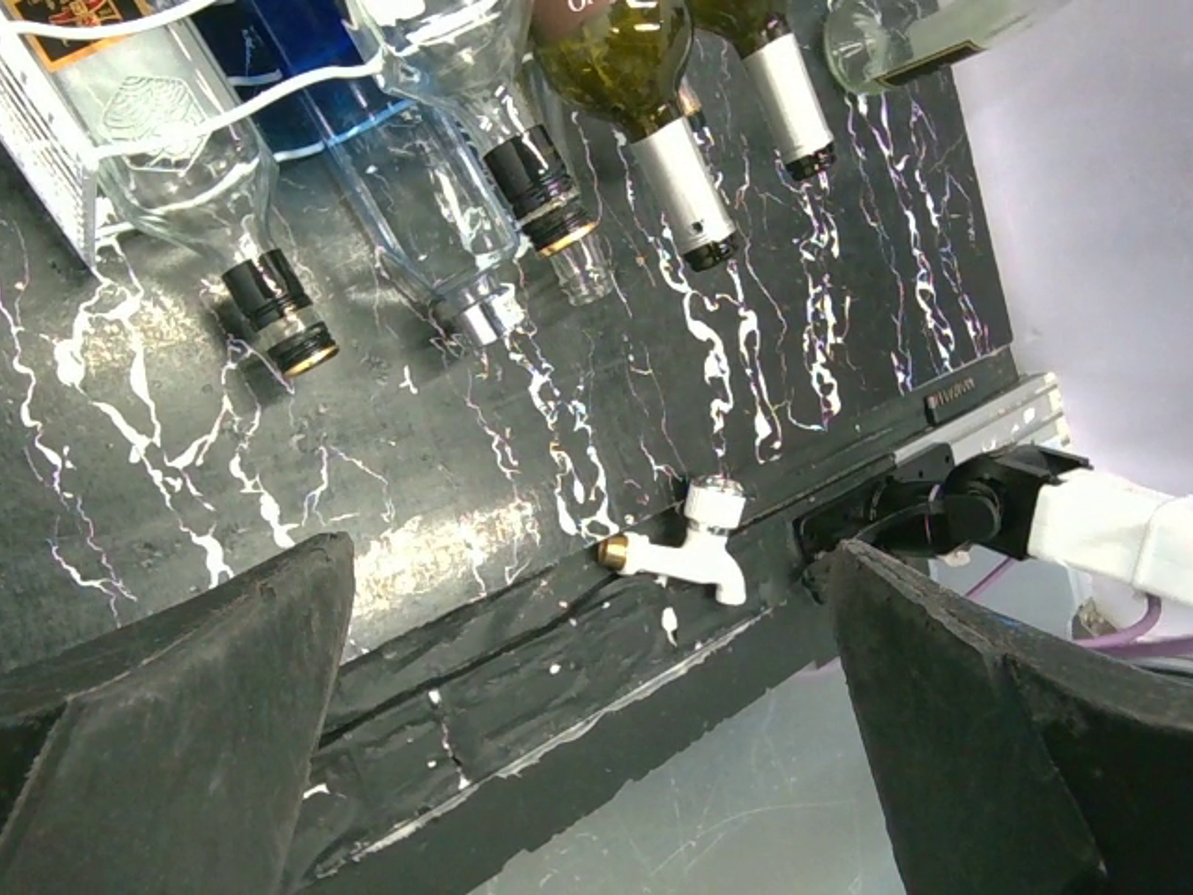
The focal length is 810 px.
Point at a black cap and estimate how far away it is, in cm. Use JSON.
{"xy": [716, 252], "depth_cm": 38.4}
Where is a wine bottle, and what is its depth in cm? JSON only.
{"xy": [612, 51], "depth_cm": 34.9}
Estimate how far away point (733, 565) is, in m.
0.550
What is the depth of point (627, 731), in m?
0.519
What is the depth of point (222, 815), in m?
0.098
